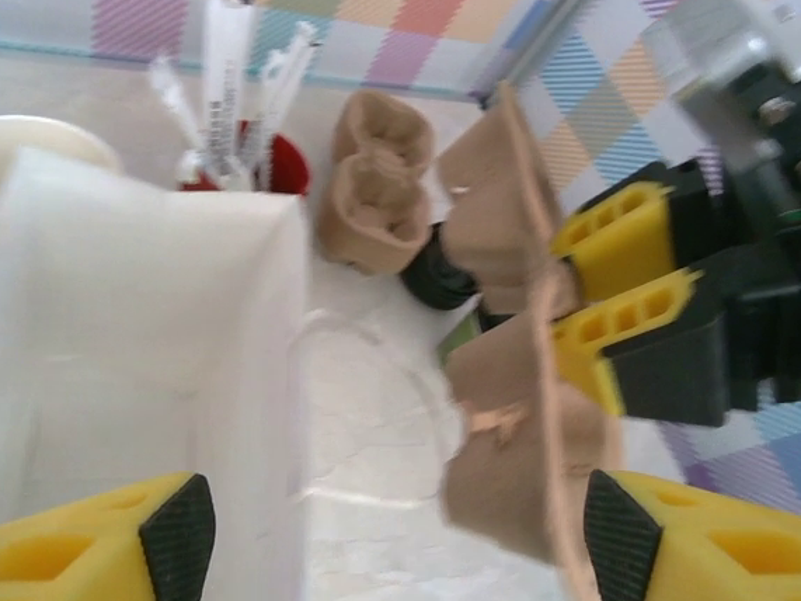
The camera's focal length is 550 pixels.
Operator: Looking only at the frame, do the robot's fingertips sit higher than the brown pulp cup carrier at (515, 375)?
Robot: nope
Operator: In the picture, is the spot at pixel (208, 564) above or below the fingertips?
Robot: below
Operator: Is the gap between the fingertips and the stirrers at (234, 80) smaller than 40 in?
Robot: yep
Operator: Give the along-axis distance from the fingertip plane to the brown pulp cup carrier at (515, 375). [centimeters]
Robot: 6.9 cm
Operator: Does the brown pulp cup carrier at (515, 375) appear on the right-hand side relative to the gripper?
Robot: yep
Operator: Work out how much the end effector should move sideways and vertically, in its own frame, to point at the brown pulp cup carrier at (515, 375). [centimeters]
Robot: right 3.5 cm / down 2.2 cm
